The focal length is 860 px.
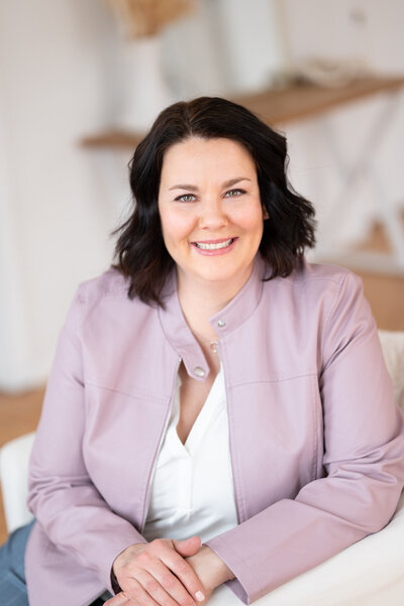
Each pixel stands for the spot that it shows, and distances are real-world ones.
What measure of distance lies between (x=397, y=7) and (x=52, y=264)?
289 cm

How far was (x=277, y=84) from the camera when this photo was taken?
4359mm

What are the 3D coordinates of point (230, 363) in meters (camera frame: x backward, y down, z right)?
(-1.60, 0.11, 0.05)

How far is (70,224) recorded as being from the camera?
371 cm

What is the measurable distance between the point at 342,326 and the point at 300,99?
8.53ft

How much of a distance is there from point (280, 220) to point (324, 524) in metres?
0.59

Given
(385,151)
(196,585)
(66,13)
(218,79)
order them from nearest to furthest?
(196,585) → (66,13) → (218,79) → (385,151)

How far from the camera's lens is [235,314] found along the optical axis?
5.31 ft

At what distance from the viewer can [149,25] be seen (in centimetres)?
349

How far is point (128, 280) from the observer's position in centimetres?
175

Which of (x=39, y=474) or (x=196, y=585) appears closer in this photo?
(x=196, y=585)

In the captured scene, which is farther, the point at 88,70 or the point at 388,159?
the point at 388,159

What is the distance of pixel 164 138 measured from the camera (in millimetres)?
1579

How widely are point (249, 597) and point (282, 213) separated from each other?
0.71 meters

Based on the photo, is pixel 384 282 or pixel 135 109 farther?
pixel 384 282

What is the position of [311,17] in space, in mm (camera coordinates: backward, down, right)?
(-4680, -1562, 599)

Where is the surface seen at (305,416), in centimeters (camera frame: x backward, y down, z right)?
(-155, 21, 19)

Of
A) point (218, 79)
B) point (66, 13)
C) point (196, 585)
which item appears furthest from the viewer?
point (218, 79)

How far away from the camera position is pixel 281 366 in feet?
5.22

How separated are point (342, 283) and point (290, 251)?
136 millimetres

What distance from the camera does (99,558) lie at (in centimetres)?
152

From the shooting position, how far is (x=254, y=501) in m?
1.57

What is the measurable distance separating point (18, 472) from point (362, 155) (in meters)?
3.37
